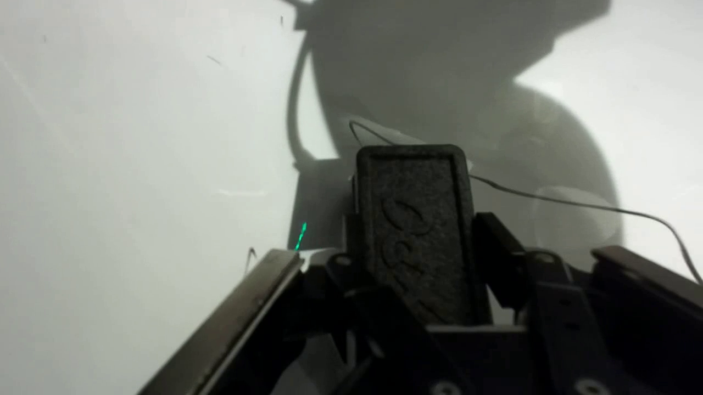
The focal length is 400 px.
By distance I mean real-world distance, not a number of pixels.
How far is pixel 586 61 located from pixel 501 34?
5.9 centimetres

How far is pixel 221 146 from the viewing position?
243mm

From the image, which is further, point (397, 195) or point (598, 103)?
point (598, 103)

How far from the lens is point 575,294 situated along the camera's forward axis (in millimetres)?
100

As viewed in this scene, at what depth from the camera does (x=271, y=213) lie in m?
0.23

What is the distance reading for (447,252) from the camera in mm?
153

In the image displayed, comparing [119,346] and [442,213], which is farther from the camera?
[119,346]

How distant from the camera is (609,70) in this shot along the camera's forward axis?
265mm

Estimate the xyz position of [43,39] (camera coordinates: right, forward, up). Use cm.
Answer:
(-19.8, 26.0, 10.2)

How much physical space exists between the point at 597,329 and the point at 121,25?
310 mm

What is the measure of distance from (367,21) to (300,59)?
5.6 cm

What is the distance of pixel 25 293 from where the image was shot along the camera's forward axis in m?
0.21

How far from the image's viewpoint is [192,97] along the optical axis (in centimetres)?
25.4

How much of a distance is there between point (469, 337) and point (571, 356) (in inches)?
0.88

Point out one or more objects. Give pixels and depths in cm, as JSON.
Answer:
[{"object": "duster", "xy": [422, 181], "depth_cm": 16.5}]

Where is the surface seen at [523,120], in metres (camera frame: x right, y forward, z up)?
(0.109, 0.254, 0.049)

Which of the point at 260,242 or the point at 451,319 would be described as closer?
the point at 451,319

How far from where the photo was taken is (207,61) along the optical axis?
0.867 ft
